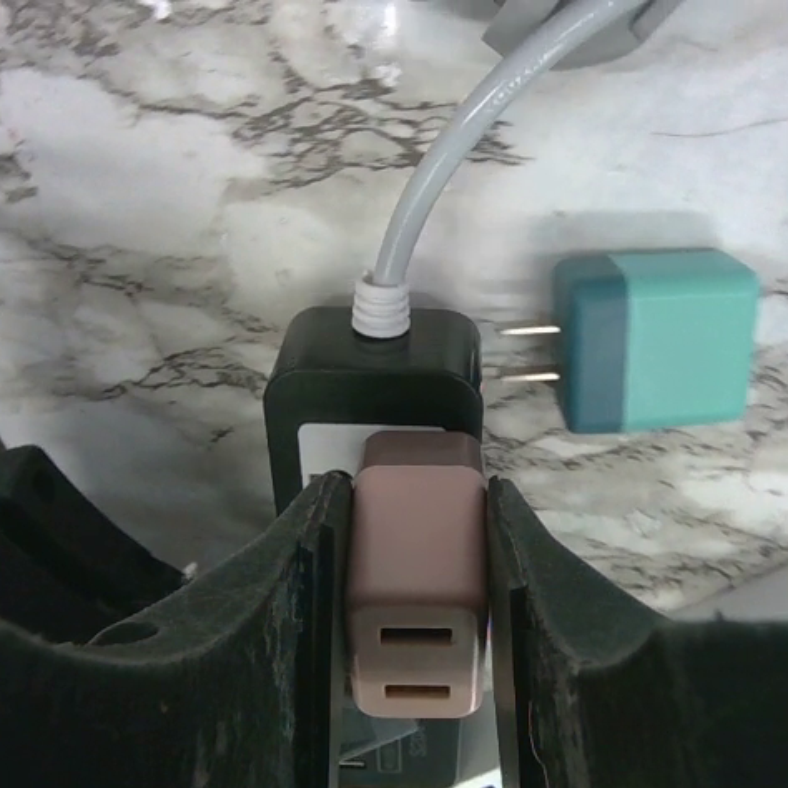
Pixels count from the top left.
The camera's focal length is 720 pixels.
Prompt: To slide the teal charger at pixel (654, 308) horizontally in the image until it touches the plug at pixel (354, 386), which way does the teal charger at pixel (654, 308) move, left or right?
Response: left

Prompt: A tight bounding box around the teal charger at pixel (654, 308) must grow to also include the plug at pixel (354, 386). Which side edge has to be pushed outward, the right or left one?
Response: left

